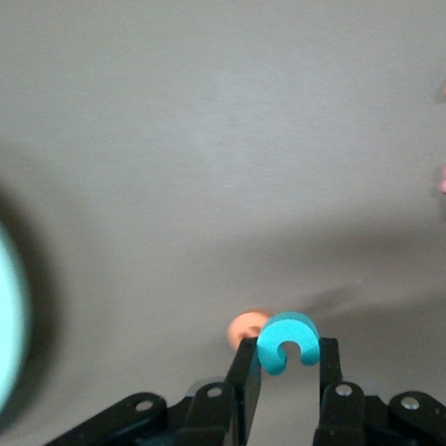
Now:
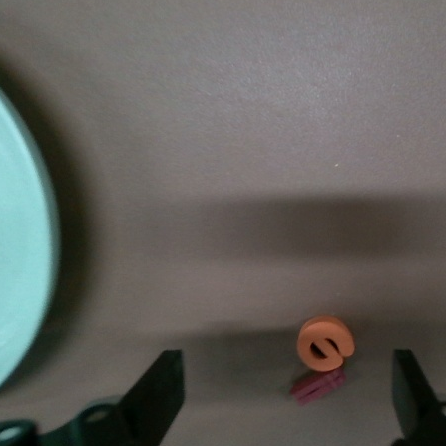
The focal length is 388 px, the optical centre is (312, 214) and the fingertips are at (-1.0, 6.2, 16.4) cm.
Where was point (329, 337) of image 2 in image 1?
[256, 326]
